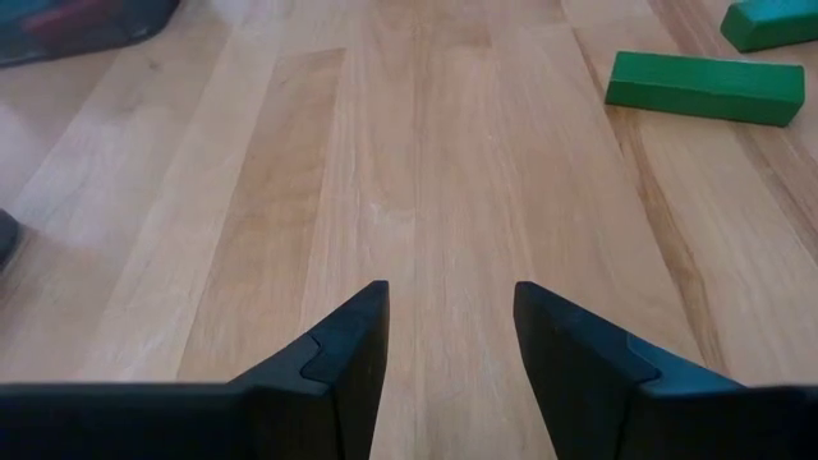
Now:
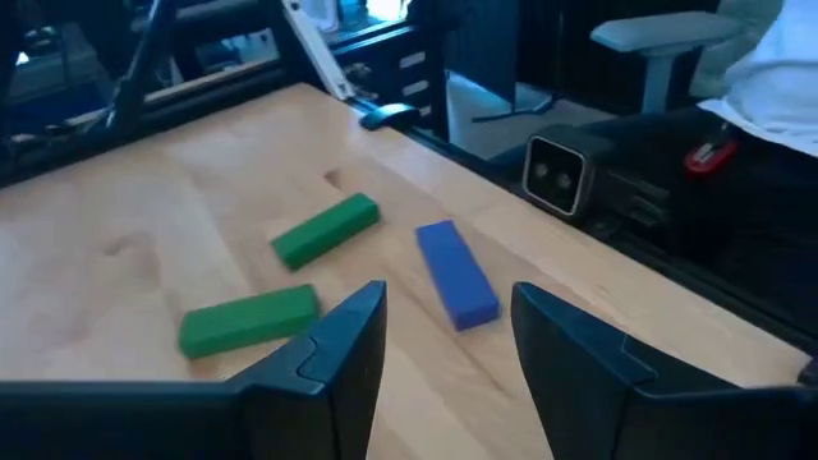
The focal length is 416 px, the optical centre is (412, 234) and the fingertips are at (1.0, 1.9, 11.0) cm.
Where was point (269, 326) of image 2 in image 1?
[728, 98]
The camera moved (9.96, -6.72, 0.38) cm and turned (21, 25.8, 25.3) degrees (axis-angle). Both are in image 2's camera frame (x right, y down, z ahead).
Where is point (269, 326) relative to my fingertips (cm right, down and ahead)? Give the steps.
Match in image 1: (728, 98)
Lens distortion: small
Without the rotation = (728, 98) rotated by (-21, -25.8, -25.3) degrees = (452, 204)
Shift in x = 452 − 269 = 183 px
Pixels from centre = 452 − 412 = 40 px
Depth = (focal length × move right − pixels from centre × move ahead) / shift = (416 × 9.96 − 40 × 0.38) / 183 = (4143.36 − 15.2) / 183 = 4128.16 / 183 = 22.6 cm
Right of the camera = (x − centre x) × depth / focal length = (269 − 412) × 22.6 / 416 = -7.8 cm
Down from the camera = (y − centre y) × depth / focal length = (326 − 234) × 22.6 / 416 = 5.0 cm
From the fingertips = (right, down, depth) − fingertips = (-7.8, 5.0, 22.6) − (1.0, 1.9, 11.0) = (-8.8, 3.1, 11.6) cm
Would the fingertips close on that exact spot? no
